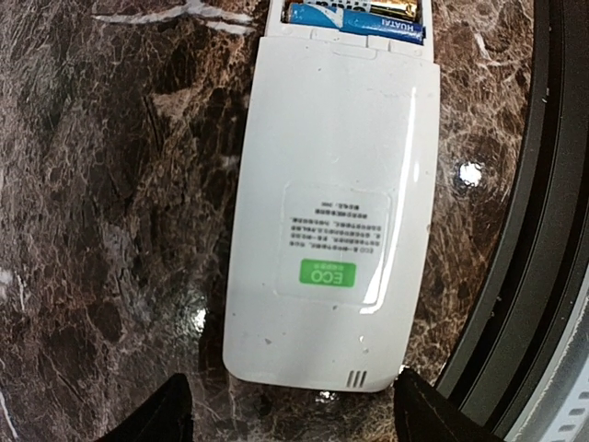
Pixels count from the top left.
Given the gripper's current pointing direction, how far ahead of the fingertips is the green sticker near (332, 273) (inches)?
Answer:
About 0.3 inches.
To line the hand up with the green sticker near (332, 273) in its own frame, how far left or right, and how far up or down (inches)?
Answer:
0.4 inches to the right; 1.6 inches up.
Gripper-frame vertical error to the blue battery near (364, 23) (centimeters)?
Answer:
10.9 centimeters up.
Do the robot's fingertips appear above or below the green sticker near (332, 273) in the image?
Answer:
Below.
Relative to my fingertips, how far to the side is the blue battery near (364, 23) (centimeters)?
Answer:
2.1 centimeters to the right.
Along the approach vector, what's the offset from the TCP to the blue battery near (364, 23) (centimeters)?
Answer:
About 3.6 centimeters.
